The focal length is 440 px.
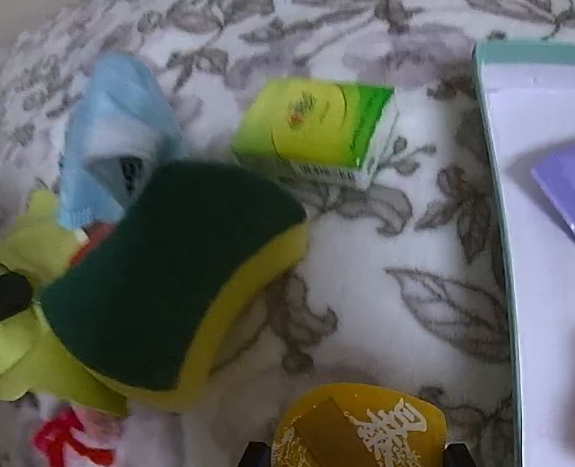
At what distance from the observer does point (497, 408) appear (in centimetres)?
13.0

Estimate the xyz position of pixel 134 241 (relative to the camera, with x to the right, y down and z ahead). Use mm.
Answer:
(-59, 1, 162)

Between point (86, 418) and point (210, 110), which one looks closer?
point (86, 418)

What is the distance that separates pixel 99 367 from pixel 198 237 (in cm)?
5.7

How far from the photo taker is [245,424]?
16.0 centimetres

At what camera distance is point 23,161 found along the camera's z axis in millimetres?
325

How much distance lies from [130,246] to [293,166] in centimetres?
7.6

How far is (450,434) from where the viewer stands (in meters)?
0.131

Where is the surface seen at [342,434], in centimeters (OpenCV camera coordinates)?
(1.4, 5.2, 10.3)

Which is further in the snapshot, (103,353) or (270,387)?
(270,387)

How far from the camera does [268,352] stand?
0.171 m

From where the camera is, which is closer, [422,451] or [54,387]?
[422,451]

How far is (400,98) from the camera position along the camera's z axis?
0.207 m

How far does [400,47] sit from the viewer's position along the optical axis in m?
0.225

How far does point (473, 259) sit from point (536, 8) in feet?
0.590

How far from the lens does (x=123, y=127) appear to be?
155mm

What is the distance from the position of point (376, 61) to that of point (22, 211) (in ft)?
0.892
